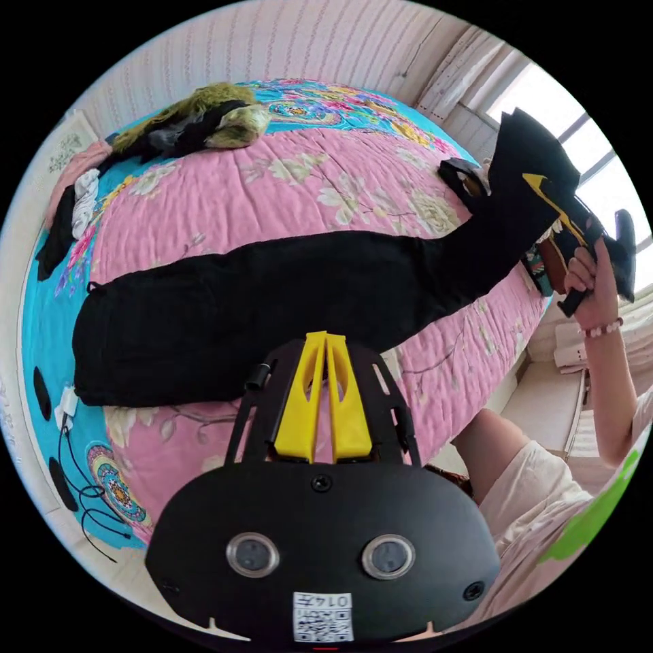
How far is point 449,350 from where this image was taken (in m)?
0.28

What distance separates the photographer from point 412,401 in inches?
9.89

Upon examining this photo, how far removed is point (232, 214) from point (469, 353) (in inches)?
18.72

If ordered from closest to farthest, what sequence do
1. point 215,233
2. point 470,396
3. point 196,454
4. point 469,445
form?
point 196,454
point 215,233
point 470,396
point 469,445

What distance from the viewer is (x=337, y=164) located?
12.79 inches

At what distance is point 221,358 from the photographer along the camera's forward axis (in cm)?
18.4

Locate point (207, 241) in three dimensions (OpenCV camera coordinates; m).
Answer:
(-0.179, -0.135, 0.233)

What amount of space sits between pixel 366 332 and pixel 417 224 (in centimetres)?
29.7

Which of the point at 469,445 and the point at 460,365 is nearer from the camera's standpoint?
the point at 460,365

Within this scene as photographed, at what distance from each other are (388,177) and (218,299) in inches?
18.13

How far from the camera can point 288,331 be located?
209 mm

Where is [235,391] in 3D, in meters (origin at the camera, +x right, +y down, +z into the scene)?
(-0.102, 0.065, 0.189)

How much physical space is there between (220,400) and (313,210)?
12.23 inches

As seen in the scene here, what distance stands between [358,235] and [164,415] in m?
0.36

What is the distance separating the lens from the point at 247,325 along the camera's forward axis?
0.648 ft

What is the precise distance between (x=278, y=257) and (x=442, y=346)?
0.28 metres

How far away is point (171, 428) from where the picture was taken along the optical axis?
166mm

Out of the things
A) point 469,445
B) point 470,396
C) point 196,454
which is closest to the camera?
point 196,454

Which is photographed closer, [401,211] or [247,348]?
[247,348]

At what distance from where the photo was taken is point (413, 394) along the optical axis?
0.25m

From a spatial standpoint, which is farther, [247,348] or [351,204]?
[351,204]

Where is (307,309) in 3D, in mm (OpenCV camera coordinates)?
(-24, -27, 221)

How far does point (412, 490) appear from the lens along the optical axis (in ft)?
0.14
